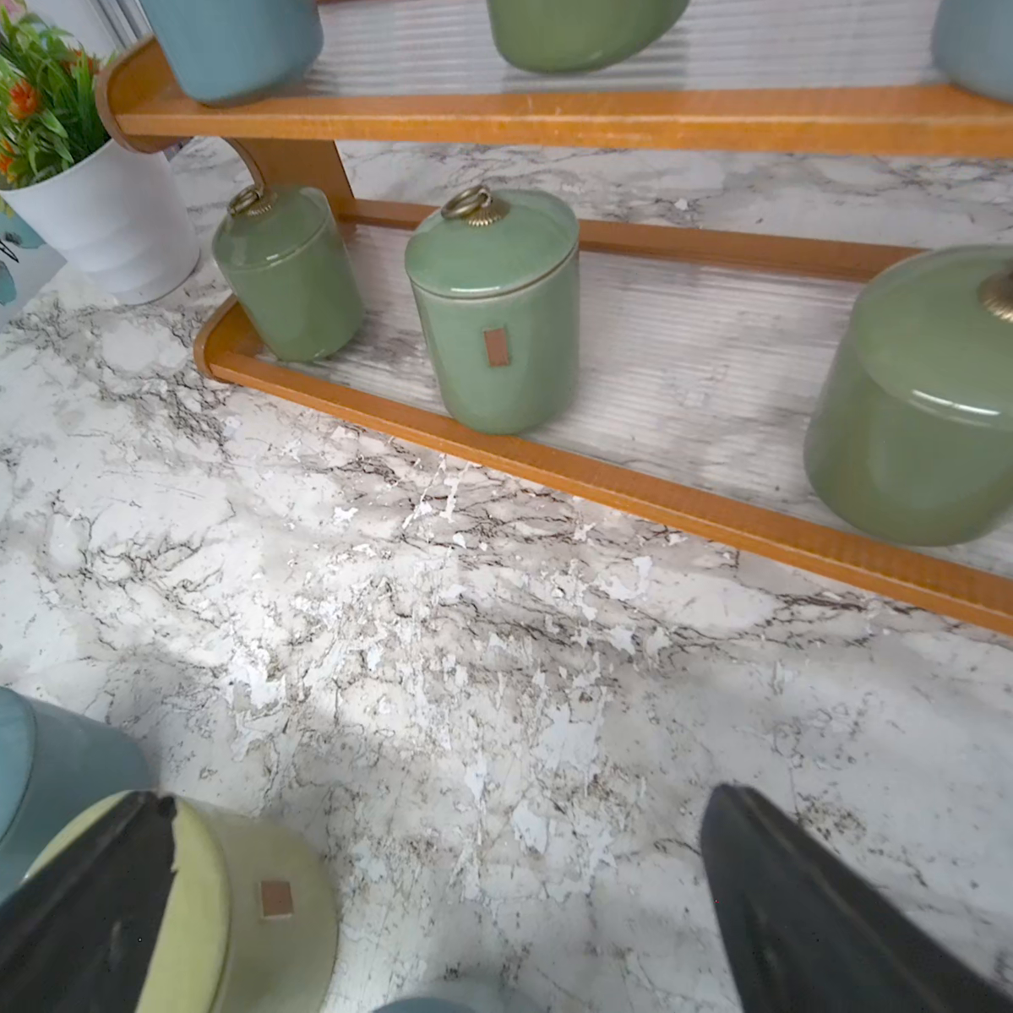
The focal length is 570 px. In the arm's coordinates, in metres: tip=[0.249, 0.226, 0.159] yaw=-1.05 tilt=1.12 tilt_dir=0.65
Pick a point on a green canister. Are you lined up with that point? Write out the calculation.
Green canister: pixel (997, 349)
Spot straight below the gripper: (527, 897)
Gap right in the image: about 0.165 m
Gap up in the image: about 0.122 m
Image right, in the arm's axes = (cos(yaw), sin(yaw)) = (cos(-1.05), sin(-1.05)) = (0.498, -0.867)
Image up, in the arm's axes = (-sin(yaw), cos(yaw)) = (0.867, 0.498)
Move = gap right * image right + gap up * image up = 0.165 * (0.498, -0.867) + 0.122 * (0.867, 0.498) = (0.188, -0.082) m
Goal = tip + move = (0.249, 0.226) + (0.188, -0.082) = (0.437, 0.144) m
Distance to move = sqrt(0.188^2 + (-0.082)^2) = 0.205 m
Lined up (within 0.02 m)? 0.205 >= 0.02, so no
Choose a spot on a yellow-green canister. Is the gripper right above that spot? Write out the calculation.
Yellow-green canister: pixel (281, 258)
Spot straight below the gripper: (527, 897)
Gap right in the image: about -0.097 m
Gap up in the image: about 0.273 m
Image right, in the arm's axes = (cos(yaw), sin(yaw)) = (cos(-1.05), sin(-1.05)) = (0.498, -0.867)
Image up, in the arm's axes = (-sin(yaw), cos(yaw)) = (0.867, 0.498)
Move = gap right * image right + gap up * image up = -0.097 * (0.498, -0.867) + 0.273 * (0.867, 0.498) = (0.188, 0.220) m
Goal = tip + move = (0.249, 0.226) + (0.188, 0.220) = (0.437, 0.446) m
Distance to move = sqrt(0.188^2 + 0.220^2) = 0.289 m
Lined up (within 0.02 m)? 0.289 >= 0.02, so no
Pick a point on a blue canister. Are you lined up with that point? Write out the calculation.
Blue canister: pixel (0, 765)
Spot straight below the gripper: (527, 897)
Gap right in the image: about -0.181 m
Gap up in the image: about 0.035 m
Image right, in the arm's axes = (cos(yaw), sin(yaw)) = (cos(-1.05), sin(-1.05)) = (0.498, -0.867)
Image up, in the arm's axes = (-sin(yaw), cos(yaw)) = (0.867, 0.498)
Move = gap right * image right + gap up * image up = -0.181 * (0.498, -0.867) + 0.035 * (0.867, 0.498) = (-0.060, 0.174) m
Goal = tip + move = (0.249, 0.226) + (-0.060, 0.174) = (0.189, 0.400) m
Distance to move = sqrt((-0.060)^2 + 0.174^2) = 0.184 m
Lined up (within 0.02 m)? 0.184 >= 0.02, so no
